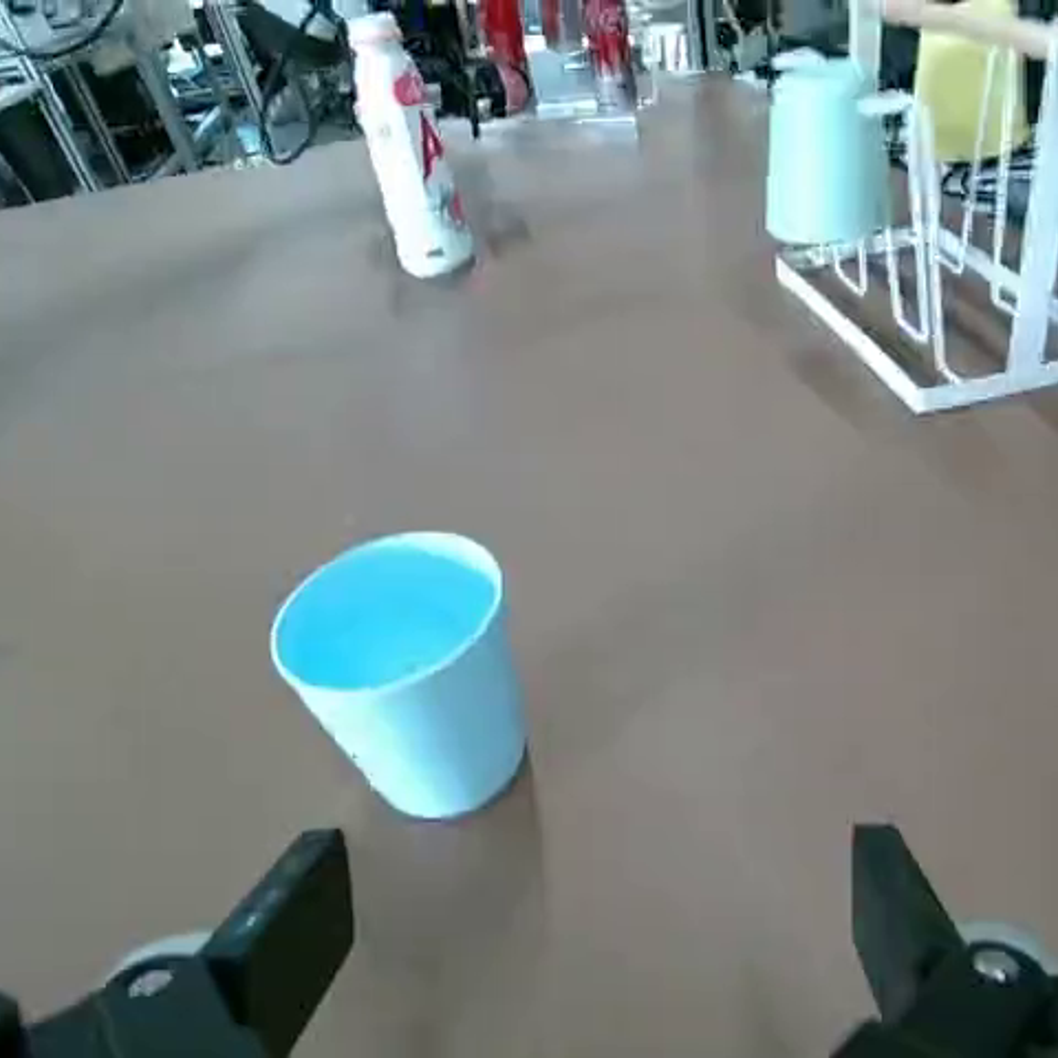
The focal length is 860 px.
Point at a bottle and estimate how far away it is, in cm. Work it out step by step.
Position in the image: (424, 210)
Endpoints: (370, 153), (438, 134)
Span in pixels = sqrt((438 - 370)^2 + (153 - 134)^2) = 71 px
True span ≈ 5.6 cm
Distance from the camera = focal length * true span / span in pixels = 860 * 5.6 / 71 = 67.8 cm
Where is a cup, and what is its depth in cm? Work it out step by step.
Position in the image: (391, 644)
Endpoints: (374, 541), (418, 817)
Span in pixels = sqrt((418 - 374)^2 + (817 - 541)^2) = 279 px
True span ≈ 10.2 cm
Distance from the camera = focal length * true span / span in pixels = 860 * 10.2 / 279 = 31.4 cm
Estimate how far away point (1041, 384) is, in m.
0.486
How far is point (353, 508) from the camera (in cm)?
47.9
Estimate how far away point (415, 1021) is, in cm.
26.0
